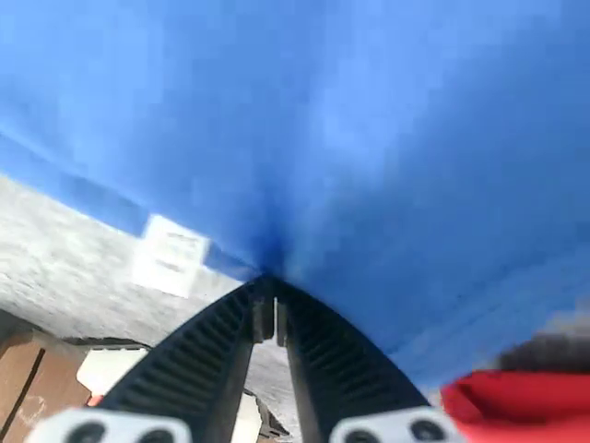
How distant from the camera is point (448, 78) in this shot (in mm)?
72

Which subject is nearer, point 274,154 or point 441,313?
point 274,154

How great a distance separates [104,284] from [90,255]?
2.1 centimetres

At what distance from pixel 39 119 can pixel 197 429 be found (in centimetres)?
8.3

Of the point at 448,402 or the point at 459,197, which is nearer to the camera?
the point at 459,197

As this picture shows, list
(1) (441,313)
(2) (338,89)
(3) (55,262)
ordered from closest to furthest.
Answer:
(2) (338,89)
(1) (441,313)
(3) (55,262)

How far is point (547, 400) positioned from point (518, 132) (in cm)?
7.1

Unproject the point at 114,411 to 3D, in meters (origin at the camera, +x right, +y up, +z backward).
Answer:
(-0.034, -0.034, -0.075)

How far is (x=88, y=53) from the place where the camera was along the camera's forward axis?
85 millimetres

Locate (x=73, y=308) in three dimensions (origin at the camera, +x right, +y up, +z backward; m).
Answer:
(-0.107, -0.040, -0.193)

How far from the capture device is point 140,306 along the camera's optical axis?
17.3 centimetres

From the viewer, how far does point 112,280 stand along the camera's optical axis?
0.162 meters

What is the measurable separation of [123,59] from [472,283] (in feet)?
0.325

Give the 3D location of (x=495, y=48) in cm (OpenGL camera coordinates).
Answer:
(3.1, 2.8, -6.7)

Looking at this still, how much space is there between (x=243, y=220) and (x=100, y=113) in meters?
0.043

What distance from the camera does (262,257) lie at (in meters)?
0.126

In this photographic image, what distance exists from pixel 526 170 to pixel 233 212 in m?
0.071

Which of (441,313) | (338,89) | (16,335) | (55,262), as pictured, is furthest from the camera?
(16,335)

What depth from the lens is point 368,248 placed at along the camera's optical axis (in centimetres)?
11.3

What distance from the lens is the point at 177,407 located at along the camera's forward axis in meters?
0.079

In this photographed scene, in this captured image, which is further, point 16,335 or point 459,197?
point 16,335

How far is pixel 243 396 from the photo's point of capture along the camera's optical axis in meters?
0.222

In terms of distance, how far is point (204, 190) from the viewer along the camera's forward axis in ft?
0.358
